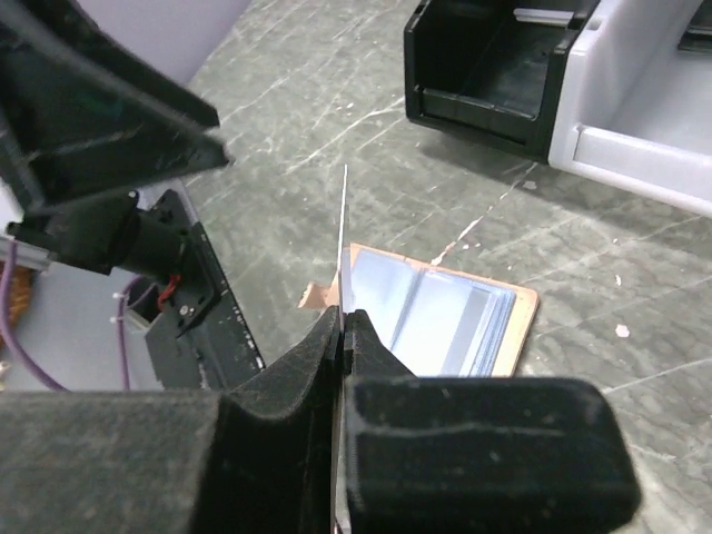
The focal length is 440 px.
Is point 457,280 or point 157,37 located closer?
point 457,280

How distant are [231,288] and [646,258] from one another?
35.3 cm

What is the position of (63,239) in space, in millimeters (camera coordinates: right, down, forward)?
(-268, -22, 386)

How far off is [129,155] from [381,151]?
0.234 metres

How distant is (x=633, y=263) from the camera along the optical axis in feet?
0.824

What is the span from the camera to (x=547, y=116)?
0.253 meters

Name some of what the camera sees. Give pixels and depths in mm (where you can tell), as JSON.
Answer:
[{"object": "card holder", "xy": [446, 317], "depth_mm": 290}, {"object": "thin credit card", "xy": [343, 224]}]

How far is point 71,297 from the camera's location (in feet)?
2.052

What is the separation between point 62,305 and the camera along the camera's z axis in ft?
2.078

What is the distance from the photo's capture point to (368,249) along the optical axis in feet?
1.143

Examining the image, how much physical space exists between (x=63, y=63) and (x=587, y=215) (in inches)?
11.07

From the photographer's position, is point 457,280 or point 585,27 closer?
point 585,27

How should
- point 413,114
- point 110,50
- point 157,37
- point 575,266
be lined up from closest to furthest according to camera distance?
point 110,50 → point 575,266 → point 413,114 → point 157,37

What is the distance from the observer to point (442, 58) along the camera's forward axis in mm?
324

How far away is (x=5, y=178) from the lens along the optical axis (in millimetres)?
168

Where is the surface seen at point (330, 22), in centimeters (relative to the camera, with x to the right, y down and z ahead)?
(-3.7, -27.0, 48.7)

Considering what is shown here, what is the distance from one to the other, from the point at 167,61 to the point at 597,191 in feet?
1.974

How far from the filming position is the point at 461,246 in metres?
0.315
